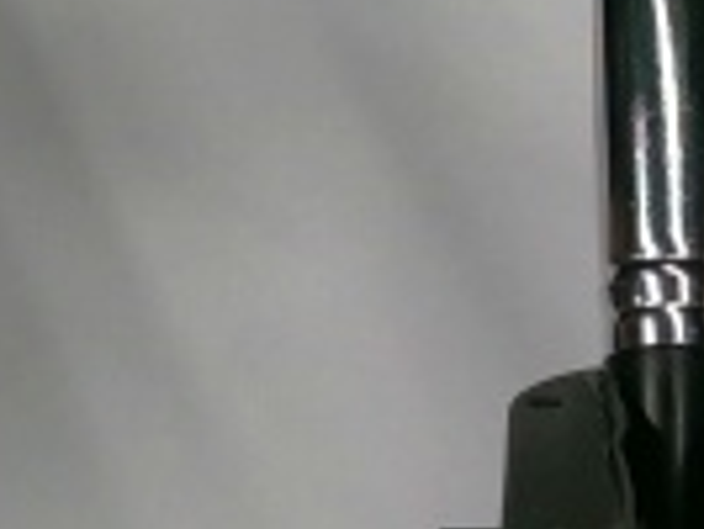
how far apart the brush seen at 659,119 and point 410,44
12.4 cm

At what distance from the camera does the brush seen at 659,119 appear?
9.4 cm

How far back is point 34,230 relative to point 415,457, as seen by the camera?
4.0 cm

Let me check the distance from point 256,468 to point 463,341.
3.8 cm

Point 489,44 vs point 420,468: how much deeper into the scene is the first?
3.7 cm

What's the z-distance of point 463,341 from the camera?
18.2 cm

